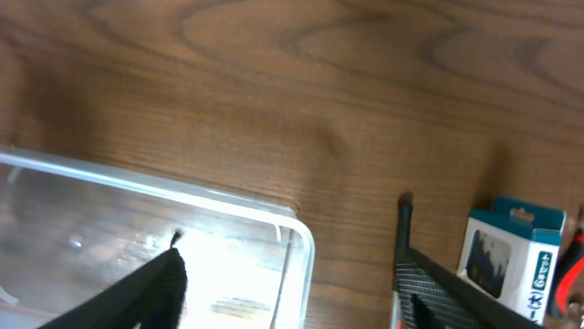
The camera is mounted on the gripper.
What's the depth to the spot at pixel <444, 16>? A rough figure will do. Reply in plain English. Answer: The camera is separated from the spot at pixel <444, 16> by 28 centimeters.
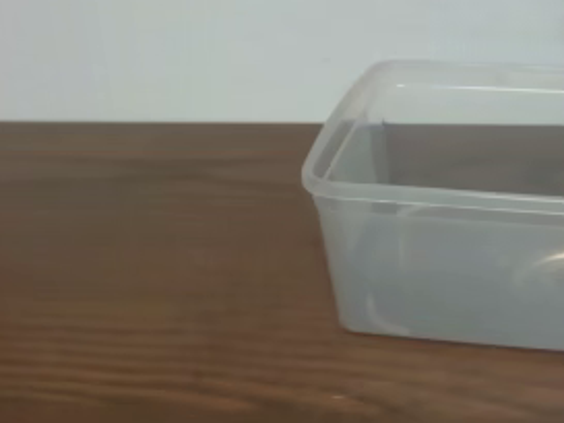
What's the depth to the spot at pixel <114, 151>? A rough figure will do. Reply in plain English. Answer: The camera is separated from the spot at pixel <114, 151> by 62 centimeters.
